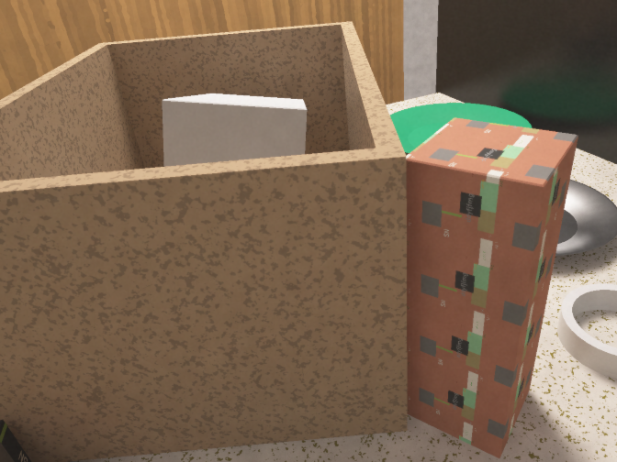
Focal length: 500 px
Prompt: closest to cam between the spot at pixel column 377, row 370 and the spot at pixel column 446, row 104? Reply in plain English.
Response: The spot at pixel column 377, row 370 is closer.

Prompt: Check whether the distance from the camera to the box located at column 231, row 128 is below 0.6m.
Response: Yep

Prompt: What's the distance from my viewpoint to the spot at pixel column 288, row 174? Reply in plain English.
Response: The spot at pixel column 288, row 174 sits about 0.253m away.

Prompt: Depth to the spot at pixel column 113, row 149, please. Reply in plain English.
Response: Close to 0.584m.

Prompt: Need depth of the spot at pixel column 54, row 447 from the camera. Reply in plain English.
Response: It's 0.370m away.

Prompt: What's the depth to the spot at pixel column 9, row 428? Reply in plain English.
Response: Depth: 0.358m.

